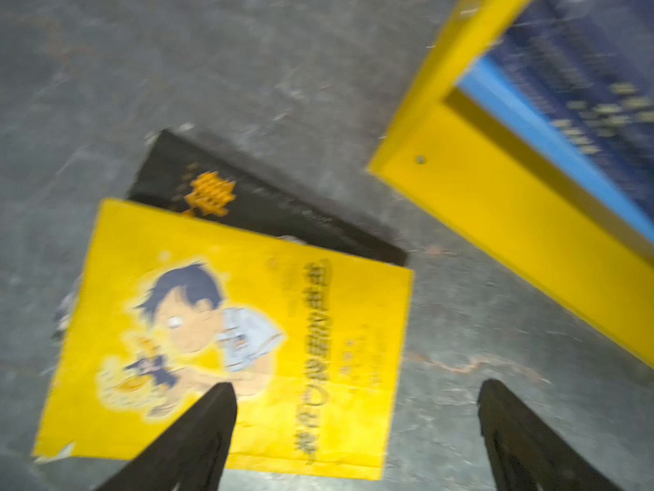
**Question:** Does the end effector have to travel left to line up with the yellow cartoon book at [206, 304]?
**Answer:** Yes.

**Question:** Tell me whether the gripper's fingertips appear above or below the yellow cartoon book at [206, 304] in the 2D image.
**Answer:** Below.

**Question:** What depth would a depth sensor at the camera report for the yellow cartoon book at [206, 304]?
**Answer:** 182 mm.

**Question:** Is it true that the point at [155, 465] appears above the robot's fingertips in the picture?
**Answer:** No.

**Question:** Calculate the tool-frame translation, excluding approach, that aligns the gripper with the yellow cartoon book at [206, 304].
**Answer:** Left 94 mm and down 28 mm.

